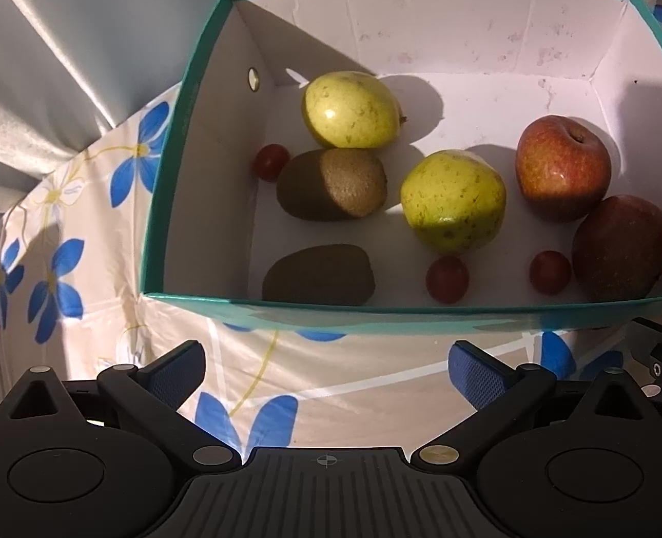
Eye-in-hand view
In three-dimensional space, how far apart are the spot at pixel [169, 13] and the spot at pixel [42, 175]? 235 millimeters
Need the closer of the spot at pixel [127, 234] and the spot at pixel [42, 175] to the camera. the spot at pixel [127, 234]
So how far away from us is the spot at pixel [169, 13] in this picture? 259 millimeters
Taking depth into account, what's the distance between the spot at pixel [355, 148] and the spot at pixel [127, 234]? 203 millimeters
depth check: the spot at pixel [481, 135] beyond the spot at pixel [422, 192]? Return a boolean. true
Tell me the distance from the viewpoint to the spot at pixel [355, 148]. 231 millimeters
At what distance from the camera does the spot at pixel [234, 35] appear? 217 millimeters
